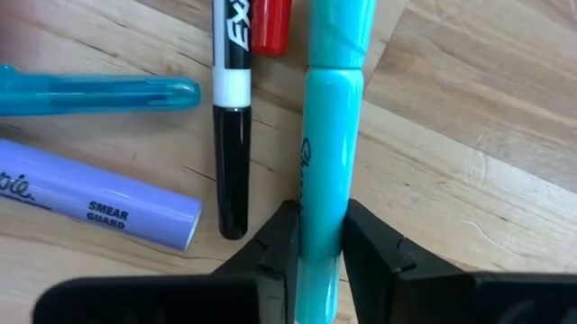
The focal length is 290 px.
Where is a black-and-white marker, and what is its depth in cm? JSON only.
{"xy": [231, 135], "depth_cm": 8.2}
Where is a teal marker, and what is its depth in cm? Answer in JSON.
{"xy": [329, 117], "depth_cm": 7.8}
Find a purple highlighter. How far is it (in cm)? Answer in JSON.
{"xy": [90, 202], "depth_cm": 7.7}
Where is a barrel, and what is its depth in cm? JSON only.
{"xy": [322, 194], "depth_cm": 8.5}
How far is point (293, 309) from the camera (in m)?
0.080
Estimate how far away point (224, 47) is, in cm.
7.4
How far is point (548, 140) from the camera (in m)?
0.095
